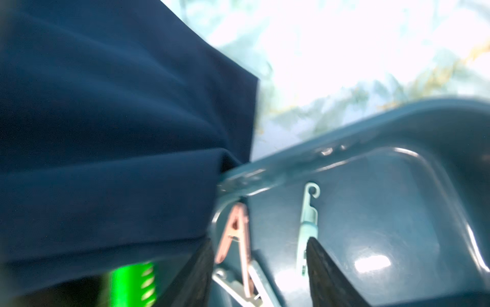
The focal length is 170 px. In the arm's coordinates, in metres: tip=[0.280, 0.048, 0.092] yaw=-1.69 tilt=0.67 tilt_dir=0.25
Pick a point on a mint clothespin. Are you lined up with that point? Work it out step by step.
Mint clothespin: at (307, 226)
Going straight down, the gripper lands at: (276, 219)
Error right in the picture ~ 0.028 m
Error up in the picture ~ -0.001 m
Picture right, in the arm's axes = (cos(yaw), sin(yaw)) = (cos(-1.69), sin(-1.69)) = (-0.119, -0.993)
Picture up, in the arm's axes = (-sin(yaw), cos(yaw)) = (0.993, -0.119)
Move = error right * picture right + error up * picture up = 0.028 * (-0.119, -0.993) + (-0.001) * (0.993, -0.119) = (-0.004, -0.028) m
Goal = tip + move = (0.280, 0.048) + (-0.004, -0.028) = (0.276, 0.020) m
Length of the move = sqrt((-0.004)**2 + (-0.028)**2) = 0.028 m
Lined up (within 0.02 m)? 0.028 >= 0.02, so no
